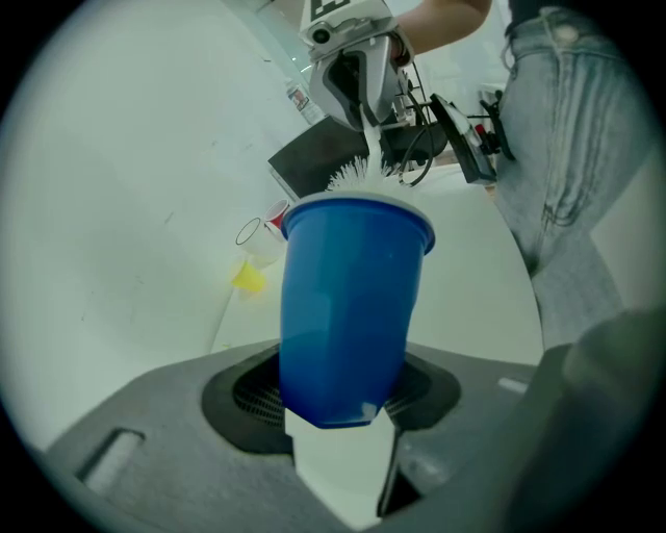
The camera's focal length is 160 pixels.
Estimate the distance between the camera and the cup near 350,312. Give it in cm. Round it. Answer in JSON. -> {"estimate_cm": 5}
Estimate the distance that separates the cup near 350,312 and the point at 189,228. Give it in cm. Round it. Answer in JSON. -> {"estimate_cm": 47}
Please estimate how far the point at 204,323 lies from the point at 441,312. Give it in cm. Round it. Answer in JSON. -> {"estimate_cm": 50}
